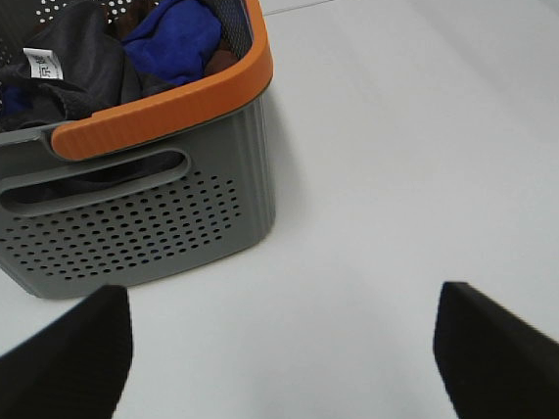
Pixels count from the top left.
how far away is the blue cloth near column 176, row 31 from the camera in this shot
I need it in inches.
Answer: It's about 20.6 in away.
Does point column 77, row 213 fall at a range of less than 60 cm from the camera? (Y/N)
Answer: Y.
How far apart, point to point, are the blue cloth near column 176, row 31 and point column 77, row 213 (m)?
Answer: It comes to 0.274 m.
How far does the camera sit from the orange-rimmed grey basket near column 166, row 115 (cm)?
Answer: 28.3 cm.
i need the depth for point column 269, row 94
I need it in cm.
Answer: Roughly 58.5 cm.
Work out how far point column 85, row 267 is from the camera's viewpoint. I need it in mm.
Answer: About 386 mm from the camera.
